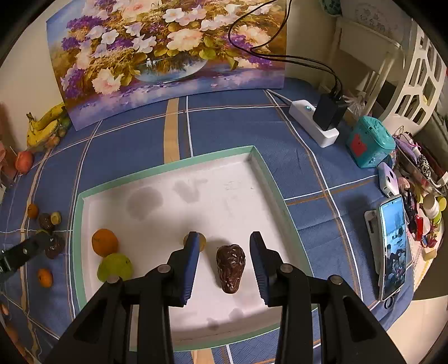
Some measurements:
<question>Tell me the distance from the camera to the point at <137, 56>. Report lengths in inches.</question>
<answer>9.9 inches.</answer>
<question>Please report the distance between the lens and the white tray located at <168, 165>. Report lengths in inches.</question>
<answer>8.9 inches.</answer>
<question>The point at <348, 271> is how far from the camera, in inches?</question>
<answer>6.9 inches.</answer>
<question>What is the depth value of the dark fruit located at <231, 267>, in inches?</question>
<answer>6.4 inches.</answer>
<question>How far is the point at <141, 208> from where the picture was taken, in inches?</question>
<answer>8.8 inches.</answer>
<question>Estimate depth: the point at <92, 211>. Report lengths in inches.</question>
<answer>8.6 inches.</answer>
<question>Find the depth of the point at <250, 201>. Report lengths in inches.</question>
<answer>9.0 inches.</answer>
<question>distance from camera to the point at <269, 220>, in inches?</question>
<answer>8.5 inches.</answer>
